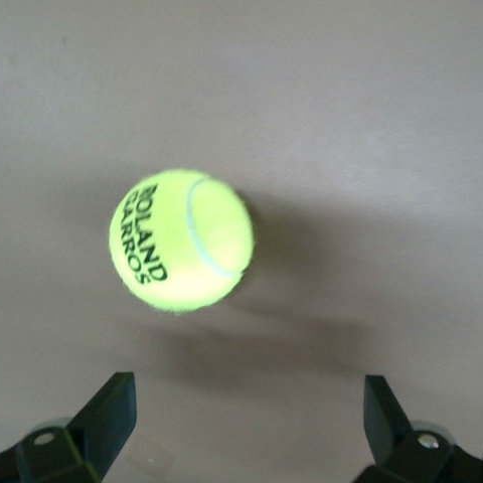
(1) Does the tennis ball surpass 10 cm in width?
Solution: nope
(2) Estimate depth: the tennis ball.
Solution: Maybe 15.9 cm.
